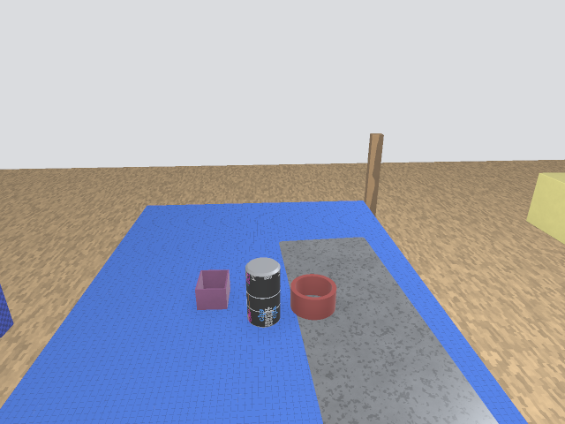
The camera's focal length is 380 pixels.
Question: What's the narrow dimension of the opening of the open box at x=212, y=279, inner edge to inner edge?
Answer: 56 mm

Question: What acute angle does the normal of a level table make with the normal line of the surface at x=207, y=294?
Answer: 89°

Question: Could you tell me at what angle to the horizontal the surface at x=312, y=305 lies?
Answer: 90°

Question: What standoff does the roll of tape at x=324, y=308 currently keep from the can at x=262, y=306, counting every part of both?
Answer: 28 mm

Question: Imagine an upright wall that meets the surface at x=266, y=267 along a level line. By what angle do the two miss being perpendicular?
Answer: 0°

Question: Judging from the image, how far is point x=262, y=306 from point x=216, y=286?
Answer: 177 mm

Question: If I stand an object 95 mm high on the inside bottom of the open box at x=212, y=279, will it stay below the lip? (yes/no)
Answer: no

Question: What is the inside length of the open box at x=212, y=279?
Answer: 69 mm

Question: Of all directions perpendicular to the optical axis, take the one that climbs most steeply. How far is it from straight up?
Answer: 23°

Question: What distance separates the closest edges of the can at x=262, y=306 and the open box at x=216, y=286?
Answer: 49 mm

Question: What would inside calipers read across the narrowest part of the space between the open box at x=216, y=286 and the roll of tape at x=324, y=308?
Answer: 132 mm

